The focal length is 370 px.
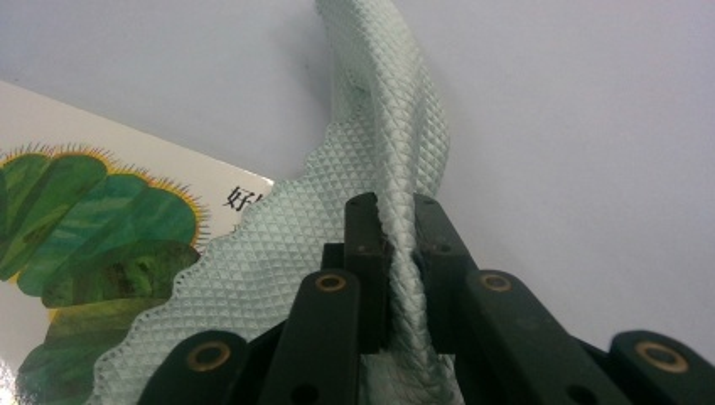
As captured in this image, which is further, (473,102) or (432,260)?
(473,102)

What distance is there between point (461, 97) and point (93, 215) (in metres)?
0.144

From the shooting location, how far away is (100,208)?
0.117 m

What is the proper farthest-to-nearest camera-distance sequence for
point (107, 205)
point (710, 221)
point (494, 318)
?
1. point (710, 221)
2. point (107, 205)
3. point (494, 318)

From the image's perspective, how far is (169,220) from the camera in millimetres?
118

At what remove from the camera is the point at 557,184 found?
5.60 inches

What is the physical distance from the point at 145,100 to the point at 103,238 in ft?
0.219

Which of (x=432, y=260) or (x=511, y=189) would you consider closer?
(x=432, y=260)

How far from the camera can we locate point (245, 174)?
13.1cm

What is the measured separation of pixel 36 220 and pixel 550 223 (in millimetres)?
174

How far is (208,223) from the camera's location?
119mm

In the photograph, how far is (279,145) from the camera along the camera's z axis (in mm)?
145

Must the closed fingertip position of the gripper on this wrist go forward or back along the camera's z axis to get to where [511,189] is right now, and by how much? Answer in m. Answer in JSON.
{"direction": "forward", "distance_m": 0.028}

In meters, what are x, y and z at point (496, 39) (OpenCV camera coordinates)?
(0.066, -0.077, 0.172)

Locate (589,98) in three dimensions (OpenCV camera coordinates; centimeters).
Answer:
(10.2, -4.5, 16.0)

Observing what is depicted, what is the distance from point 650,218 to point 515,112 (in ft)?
0.213

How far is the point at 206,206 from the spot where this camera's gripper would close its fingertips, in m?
0.060

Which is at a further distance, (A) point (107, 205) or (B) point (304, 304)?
(A) point (107, 205)

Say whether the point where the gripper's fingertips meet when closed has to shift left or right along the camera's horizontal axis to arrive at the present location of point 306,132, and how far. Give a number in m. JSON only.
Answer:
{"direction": "left", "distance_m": 0.029}

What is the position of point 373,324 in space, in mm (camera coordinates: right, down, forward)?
(3, 24, 72)

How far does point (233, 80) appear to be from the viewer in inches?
6.21

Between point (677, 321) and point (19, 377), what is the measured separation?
202mm

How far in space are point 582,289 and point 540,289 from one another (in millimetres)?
15

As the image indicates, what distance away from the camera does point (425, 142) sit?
10.2 cm

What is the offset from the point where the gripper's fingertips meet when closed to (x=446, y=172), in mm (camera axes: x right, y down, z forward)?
(26, -18, 30)

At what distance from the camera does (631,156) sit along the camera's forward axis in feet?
0.489

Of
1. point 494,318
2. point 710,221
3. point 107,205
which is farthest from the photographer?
point 710,221
